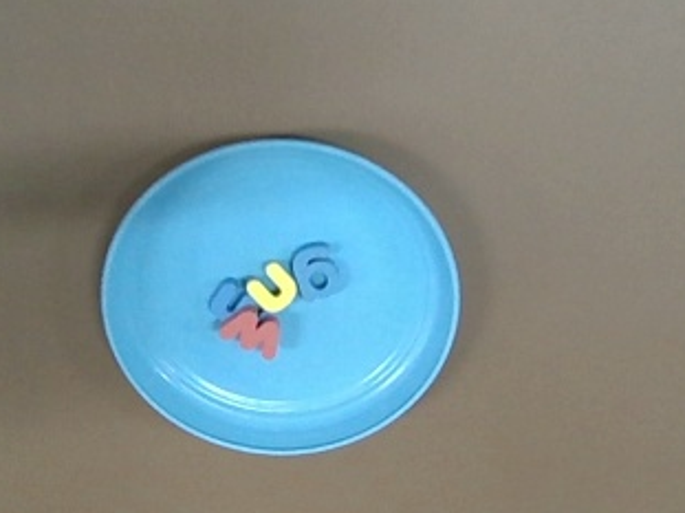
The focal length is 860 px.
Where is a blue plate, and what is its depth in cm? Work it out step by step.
Position in the image: (366, 326)
Opposite edges: (124, 219), (437, 375)
Size in the image = √((437 − 124)² + (375 − 219)²) = 350 px
Actual size ≈ 19.9 cm
Distance = focal length × actual size ÷ size in the image = 860 × 19.9 ÷ 350 = 48.9 cm
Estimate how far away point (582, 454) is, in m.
0.553
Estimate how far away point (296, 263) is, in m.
0.488
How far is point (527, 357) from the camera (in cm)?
52.3
